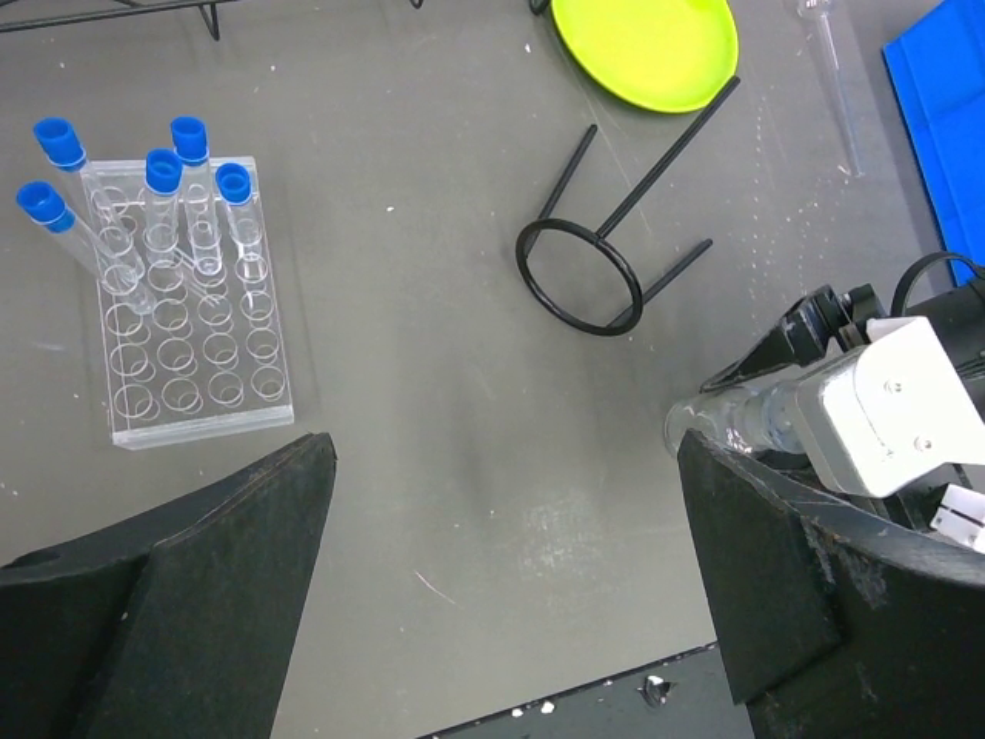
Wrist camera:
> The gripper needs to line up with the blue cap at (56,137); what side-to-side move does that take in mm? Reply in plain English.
Should be 169 millimeters left.
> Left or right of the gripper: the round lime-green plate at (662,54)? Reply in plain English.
The round lime-green plate at (662,54)? right.
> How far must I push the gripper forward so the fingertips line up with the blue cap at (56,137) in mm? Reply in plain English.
128 millimeters or so.
